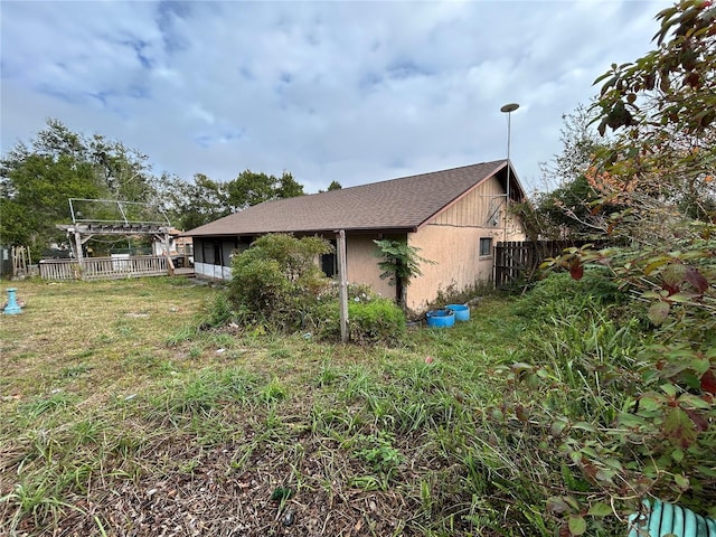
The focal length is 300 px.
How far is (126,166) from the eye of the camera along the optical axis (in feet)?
85.1

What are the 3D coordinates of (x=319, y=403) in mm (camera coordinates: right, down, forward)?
(-368, 1284, 2873)

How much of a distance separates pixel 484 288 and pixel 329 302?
5645mm

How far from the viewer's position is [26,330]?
6.10 m

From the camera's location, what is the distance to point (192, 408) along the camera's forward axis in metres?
2.82

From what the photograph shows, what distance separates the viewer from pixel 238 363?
414 cm

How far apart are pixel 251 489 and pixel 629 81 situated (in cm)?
321

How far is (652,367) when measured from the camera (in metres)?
1.37

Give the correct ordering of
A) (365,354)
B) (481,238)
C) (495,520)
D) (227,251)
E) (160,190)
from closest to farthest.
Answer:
(495,520), (365,354), (481,238), (227,251), (160,190)

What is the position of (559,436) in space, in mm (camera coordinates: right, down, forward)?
(1136, 948, 1697)

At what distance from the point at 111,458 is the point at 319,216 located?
903 centimetres

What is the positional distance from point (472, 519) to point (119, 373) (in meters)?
4.39

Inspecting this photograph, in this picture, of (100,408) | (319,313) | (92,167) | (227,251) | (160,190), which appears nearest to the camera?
(100,408)

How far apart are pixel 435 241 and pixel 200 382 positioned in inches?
240

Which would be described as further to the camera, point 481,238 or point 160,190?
point 160,190

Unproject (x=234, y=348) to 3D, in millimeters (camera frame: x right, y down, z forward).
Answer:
(-1961, 1269, 4785)

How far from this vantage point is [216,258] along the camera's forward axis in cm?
1425

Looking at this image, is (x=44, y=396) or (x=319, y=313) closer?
(x=44, y=396)

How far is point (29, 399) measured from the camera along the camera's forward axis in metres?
3.26

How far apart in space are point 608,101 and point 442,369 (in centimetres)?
285

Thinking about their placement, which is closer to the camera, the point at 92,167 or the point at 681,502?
the point at 681,502

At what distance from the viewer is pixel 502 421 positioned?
1766 millimetres

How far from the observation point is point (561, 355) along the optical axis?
3.14m
